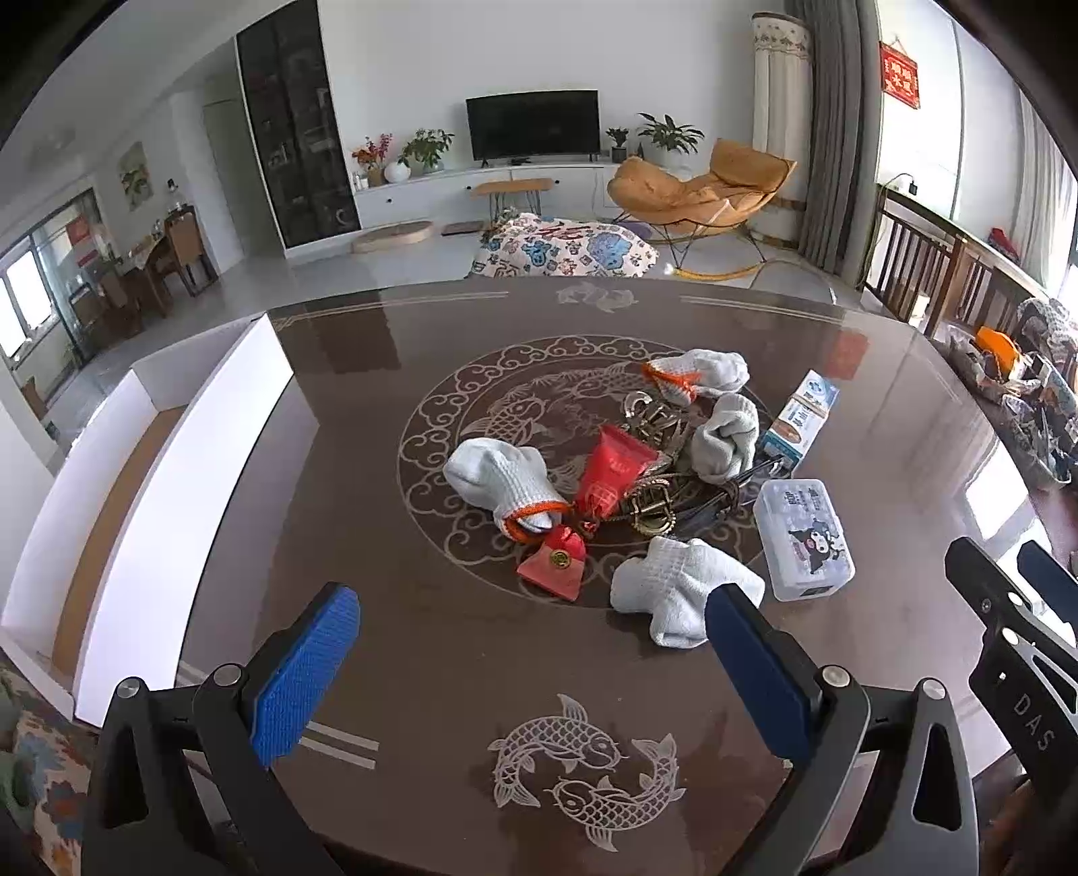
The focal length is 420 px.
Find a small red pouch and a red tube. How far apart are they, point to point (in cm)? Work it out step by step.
Small red pouch: at (556, 563), depth ≈ 26.2 cm
Red tube: at (610, 472), depth ≈ 26.7 cm
Offset in the image plane ≈ 6.8 cm
Depth offset = 26.7 - 26.2 = 0.5 cm
Straight-line distance = √(offset in the image plane² + depth offset²) = √(6.8² + 0.5²) = 6.8 cm
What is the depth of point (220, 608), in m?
0.266
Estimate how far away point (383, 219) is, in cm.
252.3
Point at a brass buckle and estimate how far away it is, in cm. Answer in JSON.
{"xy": [651, 506], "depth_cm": 26.4}
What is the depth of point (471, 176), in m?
2.251
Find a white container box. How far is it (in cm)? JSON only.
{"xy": [182, 486], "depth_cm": 27.3}
